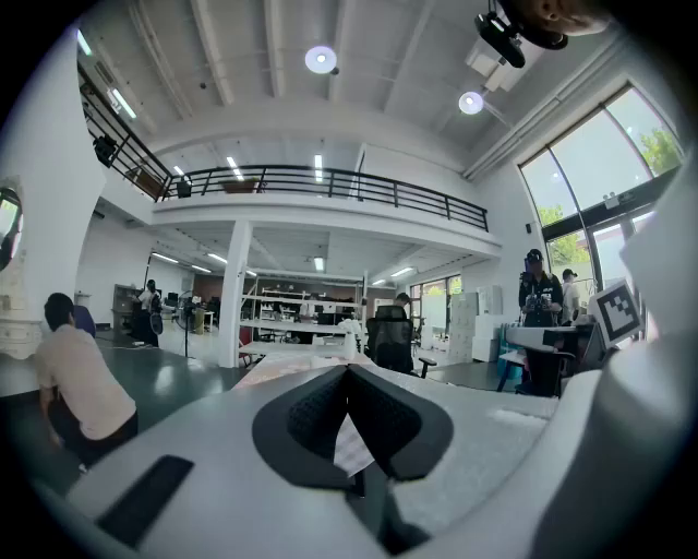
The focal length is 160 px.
Which is the closer of the two, the white square column at pixel <233, 295> or the black-railed white mezzanine balcony at pixel <327, 187>? Use a full sentence.
Comparing how far the white square column at pixel <233, 295> and the black-railed white mezzanine balcony at pixel <327, 187> are from the camera, the nearer is the white square column.
Under 2.4 meters from the camera, the spot at <453, 259>? (yes/no)
no
i need the depth for the spot at <362, 156>
Answer in m. Use a full sentence.
Relative to the camera, the spot at <362, 156> sits at a depth of 3.73 meters.
The spot at <316, 259> — depth in m? Use a full sentence.
Seen from the camera, the spot at <316, 259> lies at a depth of 3.92 meters.
